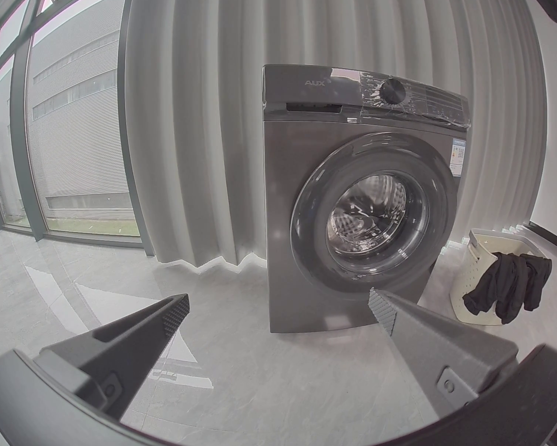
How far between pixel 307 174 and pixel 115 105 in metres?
1.23

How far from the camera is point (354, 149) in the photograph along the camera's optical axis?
370 millimetres

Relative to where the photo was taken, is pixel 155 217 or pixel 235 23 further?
pixel 155 217

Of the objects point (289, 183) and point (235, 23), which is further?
point (235, 23)

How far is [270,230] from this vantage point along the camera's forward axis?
19.33 inches

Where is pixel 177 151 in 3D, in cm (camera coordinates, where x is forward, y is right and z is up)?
(75.3, -45.2, 30.8)

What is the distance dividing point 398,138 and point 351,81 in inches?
6.51

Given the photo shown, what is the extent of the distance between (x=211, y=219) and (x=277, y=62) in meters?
0.81

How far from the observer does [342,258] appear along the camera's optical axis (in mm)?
563

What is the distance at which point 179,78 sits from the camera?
62.1 cm

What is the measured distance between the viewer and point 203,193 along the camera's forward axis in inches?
35.27

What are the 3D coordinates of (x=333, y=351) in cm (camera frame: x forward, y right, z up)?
(62.0, 19.8, -46.7)

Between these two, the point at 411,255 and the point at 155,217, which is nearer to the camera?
the point at 411,255

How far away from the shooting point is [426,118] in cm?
36.0

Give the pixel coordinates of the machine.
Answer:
(355, 197)

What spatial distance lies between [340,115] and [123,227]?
1619 mm

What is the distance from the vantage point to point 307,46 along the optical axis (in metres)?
0.61

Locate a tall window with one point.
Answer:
[69, 116]

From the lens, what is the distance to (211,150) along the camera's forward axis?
79.5 centimetres
